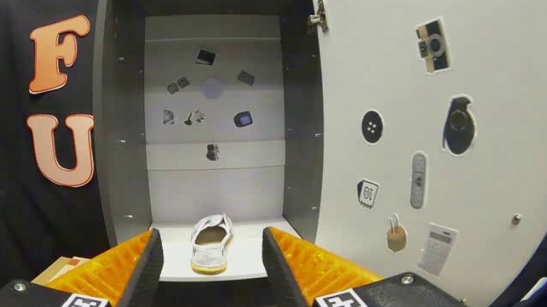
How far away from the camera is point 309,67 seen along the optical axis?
0.489 meters

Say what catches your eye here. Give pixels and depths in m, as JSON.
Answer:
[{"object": "pale shoe", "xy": [210, 243], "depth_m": 0.460}, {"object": "lowest shelf", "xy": [248, 263], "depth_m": 0.486}, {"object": "shoe cabinet", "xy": [206, 139], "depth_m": 0.652}]

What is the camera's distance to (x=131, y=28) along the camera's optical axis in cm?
44.5

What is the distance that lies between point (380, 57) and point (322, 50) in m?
0.140

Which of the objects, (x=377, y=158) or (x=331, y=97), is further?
(x=331, y=97)

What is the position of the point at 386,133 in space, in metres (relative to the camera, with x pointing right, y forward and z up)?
(0.122, 0.283, 0.020)

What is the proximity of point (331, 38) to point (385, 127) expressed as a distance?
0.170m

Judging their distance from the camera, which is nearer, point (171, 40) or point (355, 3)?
point (355, 3)

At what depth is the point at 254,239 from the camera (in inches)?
23.34

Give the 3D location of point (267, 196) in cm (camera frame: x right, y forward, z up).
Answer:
(-1.3, 70.7, -12.5)

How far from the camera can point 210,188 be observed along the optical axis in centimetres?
66.8

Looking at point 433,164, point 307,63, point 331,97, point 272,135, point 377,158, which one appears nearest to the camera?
point 433,164

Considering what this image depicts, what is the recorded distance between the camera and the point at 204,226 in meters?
0.511

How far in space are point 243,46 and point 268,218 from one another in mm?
510

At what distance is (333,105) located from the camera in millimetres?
384

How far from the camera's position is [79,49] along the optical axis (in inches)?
24.96

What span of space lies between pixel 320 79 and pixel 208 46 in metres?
0.334

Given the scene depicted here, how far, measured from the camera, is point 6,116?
601 mm
